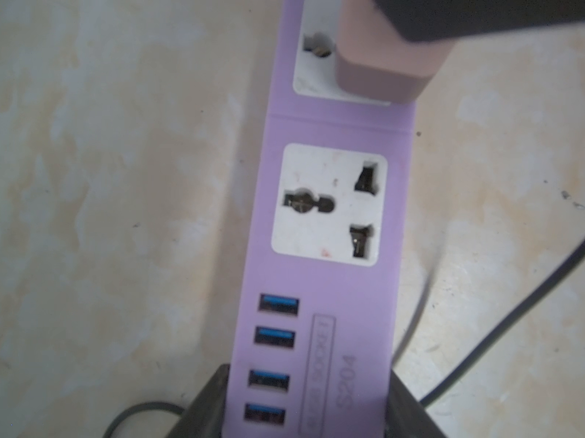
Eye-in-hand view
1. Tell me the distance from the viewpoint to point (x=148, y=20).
Looks like 10.6 centimetres.
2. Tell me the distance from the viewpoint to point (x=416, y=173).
Looks like 10.0 centimetres.
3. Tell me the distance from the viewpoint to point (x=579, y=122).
Looks like 10.3 centimetres.
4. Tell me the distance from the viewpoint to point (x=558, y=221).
Looks like 9.9 centimetres.
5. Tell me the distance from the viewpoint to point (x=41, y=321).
Looks like 9.5 centimetres.
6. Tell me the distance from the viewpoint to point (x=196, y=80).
Looks like 10.4 centimetres.
